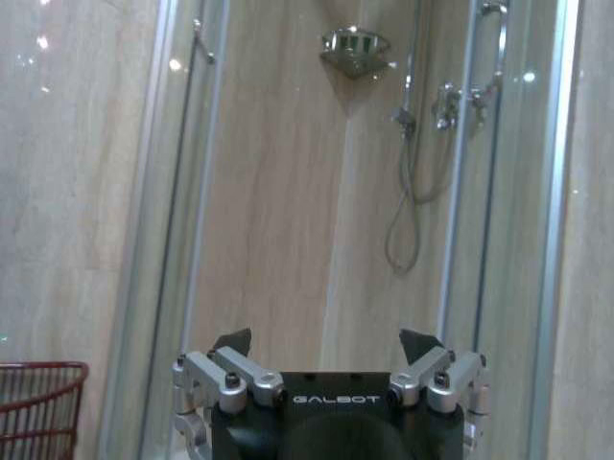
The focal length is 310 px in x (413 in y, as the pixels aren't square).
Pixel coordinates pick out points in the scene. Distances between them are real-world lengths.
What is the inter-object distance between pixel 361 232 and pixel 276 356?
0.539 metres

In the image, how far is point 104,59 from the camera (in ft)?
3.015

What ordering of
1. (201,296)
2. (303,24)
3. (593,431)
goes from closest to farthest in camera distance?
1. (593,431)
2. (201,296)
3. (303,24)

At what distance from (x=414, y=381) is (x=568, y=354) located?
2.958 ft

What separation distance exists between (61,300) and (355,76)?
131.4cm

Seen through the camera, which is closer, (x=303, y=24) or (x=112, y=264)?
(x=112, y=264)

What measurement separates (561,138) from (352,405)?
986 mm

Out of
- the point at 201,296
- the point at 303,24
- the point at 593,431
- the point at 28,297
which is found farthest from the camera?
the point at 303,24

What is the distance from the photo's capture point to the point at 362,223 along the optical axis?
1.368 meters

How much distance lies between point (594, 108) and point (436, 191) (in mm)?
441

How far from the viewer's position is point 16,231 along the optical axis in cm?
82.1

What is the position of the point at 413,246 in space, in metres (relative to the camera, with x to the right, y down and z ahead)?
(0.382, 0.036, 1.160)

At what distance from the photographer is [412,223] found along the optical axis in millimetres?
1177

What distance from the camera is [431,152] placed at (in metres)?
1.157

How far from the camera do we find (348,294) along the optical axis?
4.492ft

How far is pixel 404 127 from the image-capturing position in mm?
1216

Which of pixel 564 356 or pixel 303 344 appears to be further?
pixel 303 344

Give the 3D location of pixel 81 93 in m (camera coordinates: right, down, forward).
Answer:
(-0.656, -0.301, 0.890)

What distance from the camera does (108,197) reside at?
940mm

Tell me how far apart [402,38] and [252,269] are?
0.963 metres

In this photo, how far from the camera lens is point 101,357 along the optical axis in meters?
0.939

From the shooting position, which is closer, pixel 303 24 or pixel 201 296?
pixel 201 296

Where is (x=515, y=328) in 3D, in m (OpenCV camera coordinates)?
(0.579, 0.200, 0.875)
